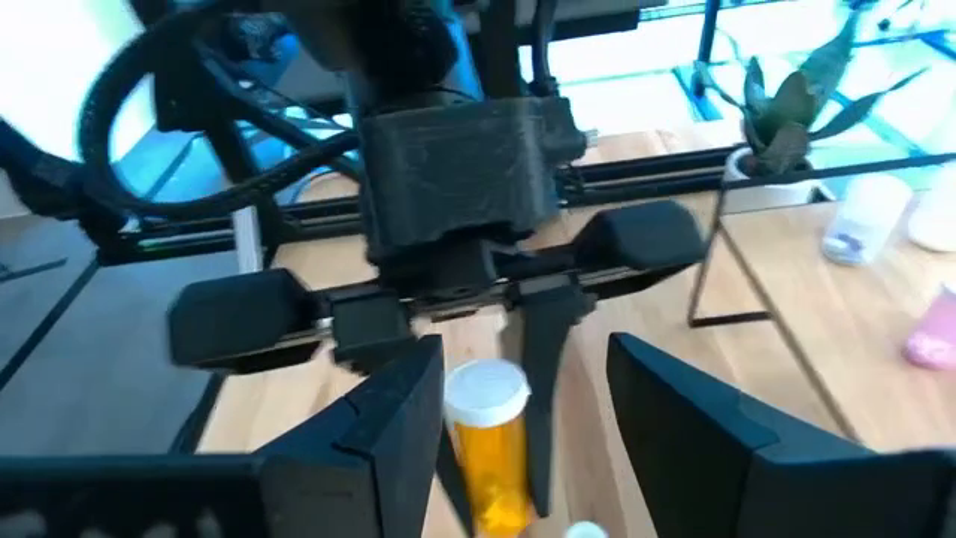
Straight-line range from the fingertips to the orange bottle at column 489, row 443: 6.7 cm.
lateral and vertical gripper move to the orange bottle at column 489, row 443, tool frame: Left by 1.0 cm and down by 5.6 cm.
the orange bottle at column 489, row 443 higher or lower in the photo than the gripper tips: Lower.
